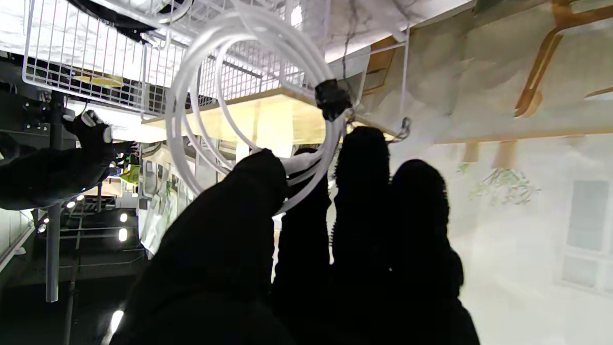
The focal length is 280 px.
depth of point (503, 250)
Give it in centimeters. 45.0 centimeters
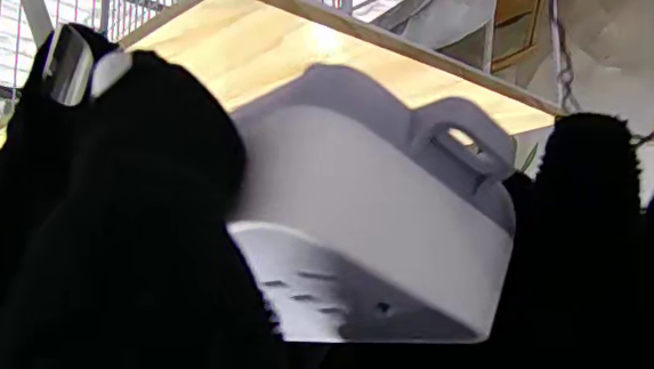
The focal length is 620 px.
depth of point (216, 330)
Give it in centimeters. 6.7 centimeters
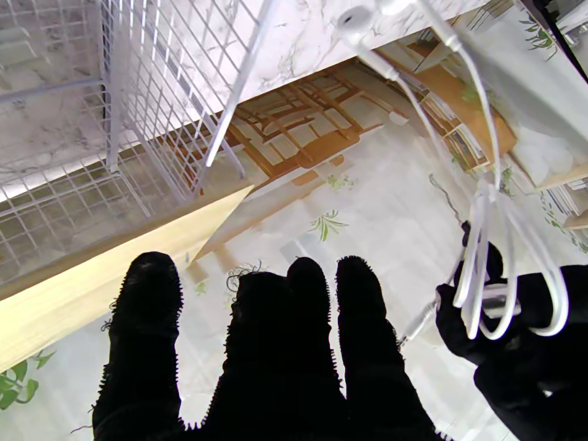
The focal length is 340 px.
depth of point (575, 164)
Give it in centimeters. 102.0 centimeters
